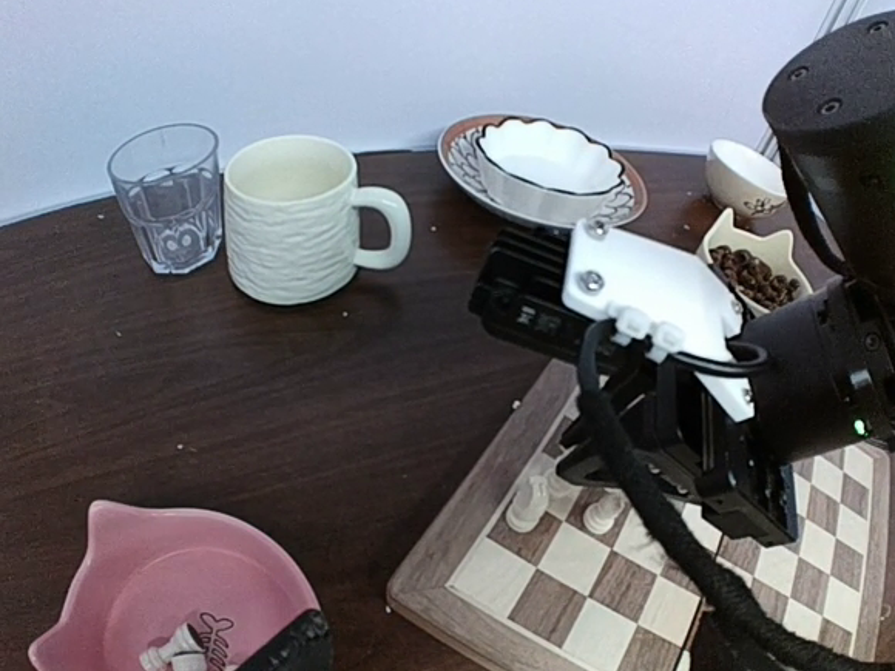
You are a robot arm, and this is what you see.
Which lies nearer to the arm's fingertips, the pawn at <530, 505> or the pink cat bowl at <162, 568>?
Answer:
The pawn.
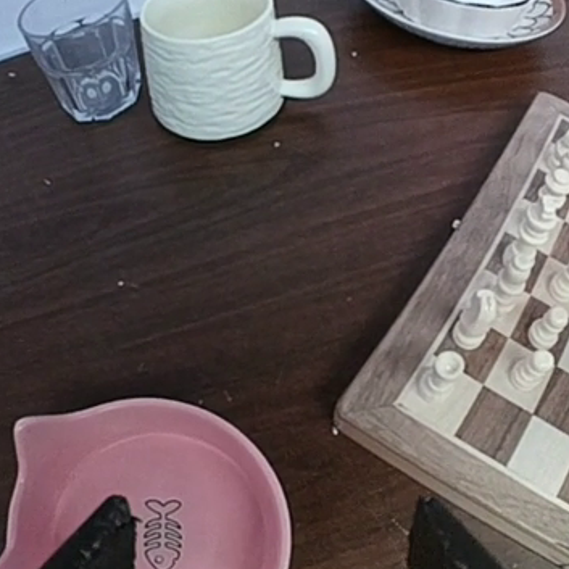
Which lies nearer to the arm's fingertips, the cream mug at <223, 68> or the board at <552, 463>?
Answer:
The board.
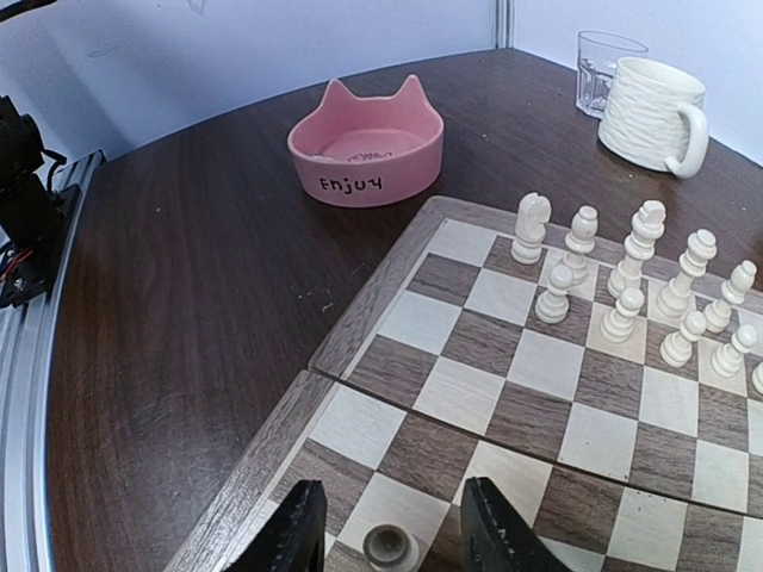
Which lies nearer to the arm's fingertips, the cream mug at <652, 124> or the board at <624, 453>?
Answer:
The board.
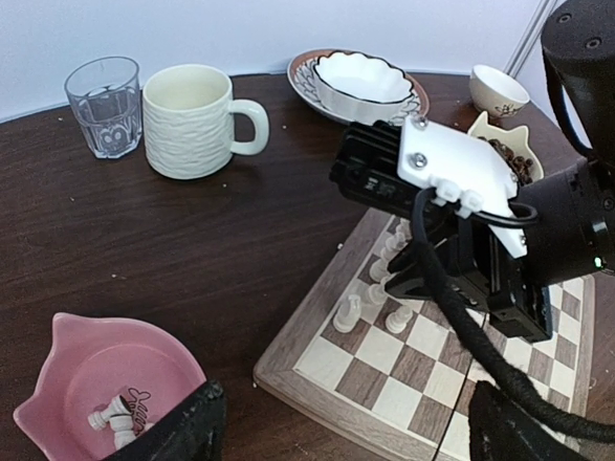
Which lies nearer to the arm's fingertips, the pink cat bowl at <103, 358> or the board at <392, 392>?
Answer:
The board.
